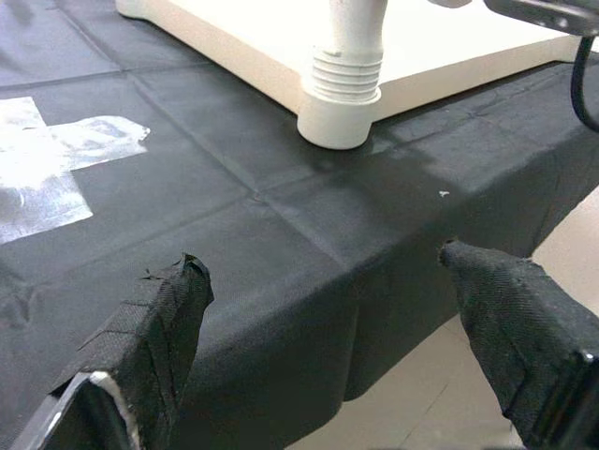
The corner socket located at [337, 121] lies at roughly 23.8 cm from the camera.
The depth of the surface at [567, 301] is 6.9 cm.
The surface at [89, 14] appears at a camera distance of 37.9 cm.
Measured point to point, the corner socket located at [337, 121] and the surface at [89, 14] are 31.2 cm apart.
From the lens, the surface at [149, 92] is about 27.2 cm away.
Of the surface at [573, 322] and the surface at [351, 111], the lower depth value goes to the surface at [573, 322].
